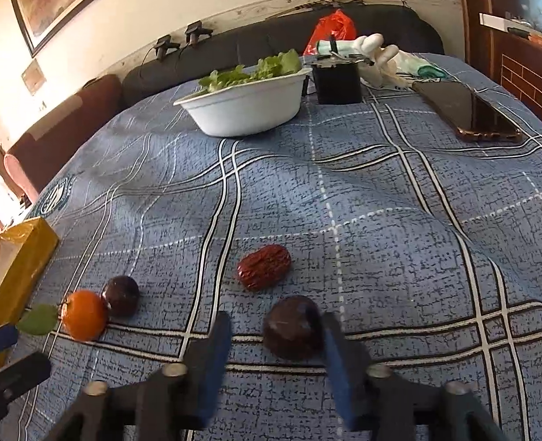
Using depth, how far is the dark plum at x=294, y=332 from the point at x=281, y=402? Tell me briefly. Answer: Best guess: 34 mm.
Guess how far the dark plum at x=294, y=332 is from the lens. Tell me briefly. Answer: It's about 104 mm away.
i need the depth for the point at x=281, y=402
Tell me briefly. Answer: Around 99 mm.
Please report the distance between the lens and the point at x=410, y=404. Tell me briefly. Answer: 53 mm.
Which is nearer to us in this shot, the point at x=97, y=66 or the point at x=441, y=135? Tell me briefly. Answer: The point at x=441, y=135 is nearer.
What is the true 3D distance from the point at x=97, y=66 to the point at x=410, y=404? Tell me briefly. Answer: Straight line: 2266 mm.
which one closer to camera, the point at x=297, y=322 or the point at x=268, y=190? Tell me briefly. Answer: That's the point at x=297, y=322.
